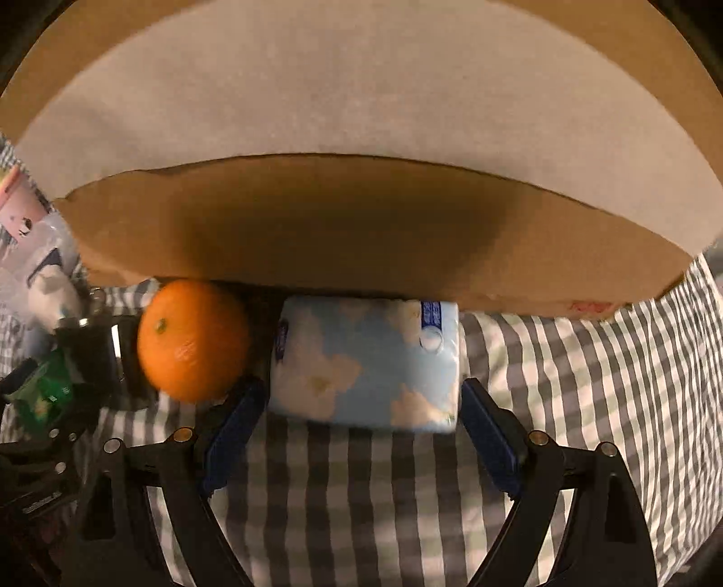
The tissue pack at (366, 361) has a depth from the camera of 101 mm.
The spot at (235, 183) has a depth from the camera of 51 mm.
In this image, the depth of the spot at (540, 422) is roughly 100 mm.
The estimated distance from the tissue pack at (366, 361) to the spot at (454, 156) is 77 mm.
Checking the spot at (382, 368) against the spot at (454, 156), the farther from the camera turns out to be the spot at (382, 368).
